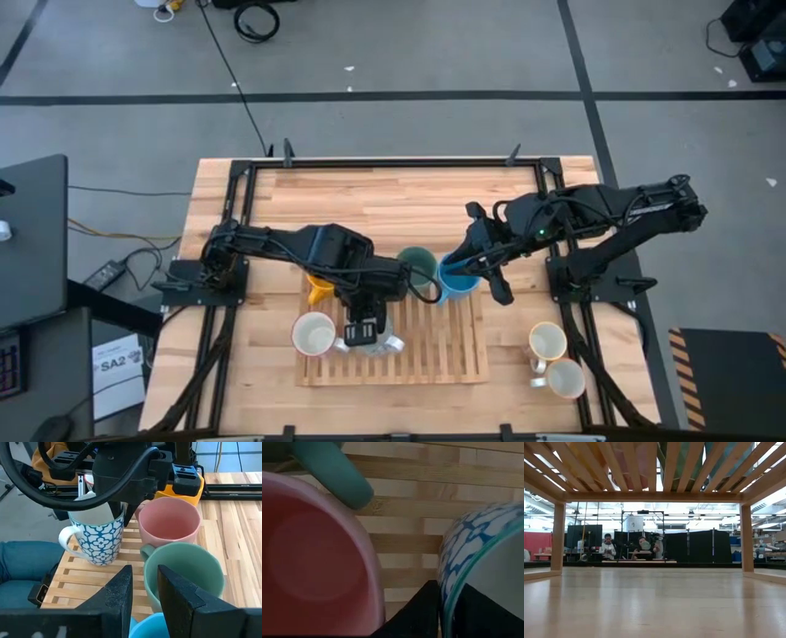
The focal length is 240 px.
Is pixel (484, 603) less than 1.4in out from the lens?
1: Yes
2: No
2: No
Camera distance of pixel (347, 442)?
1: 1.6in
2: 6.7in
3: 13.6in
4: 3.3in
2: 6.7in
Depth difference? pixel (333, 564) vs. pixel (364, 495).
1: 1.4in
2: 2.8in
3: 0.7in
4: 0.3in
2: 2.8in
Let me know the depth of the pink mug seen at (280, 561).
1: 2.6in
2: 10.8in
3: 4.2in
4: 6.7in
4: 6.7in
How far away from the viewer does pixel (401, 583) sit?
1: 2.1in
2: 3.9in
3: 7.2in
3: 7.2in
